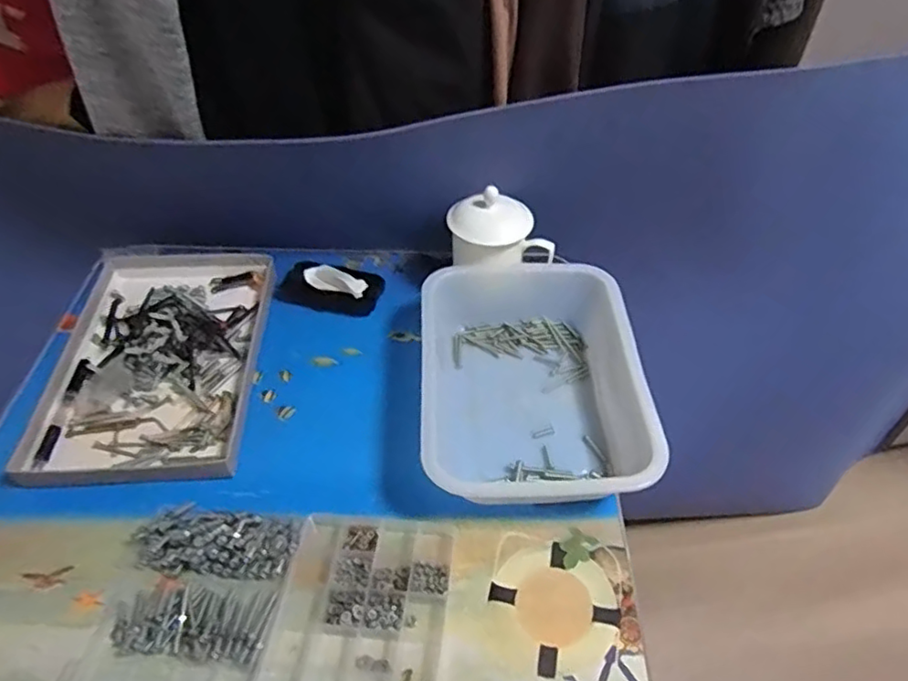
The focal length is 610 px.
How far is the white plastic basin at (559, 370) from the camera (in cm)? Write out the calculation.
Edge pixels: (420, 440), (667, 440)
Physical size: about 24.6 cm
Size in pixels = 667 - 420 = 247 px
Distance from the camera = focal length * physical size / size in pixels = 610 * 24.6 / 247 = 60.8 cm
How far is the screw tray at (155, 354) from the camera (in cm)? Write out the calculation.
Edge pixels: (6, 466), (236, 464)
Physical size: about 24.0 cm
Size in pixels = sqrt((236 - 6)^2 + (466 - 464)^2) = 230 px
Distance from the camera = focal length * physical size / size in pixels = 610 * 24.0 / 230 = 63.7 cm
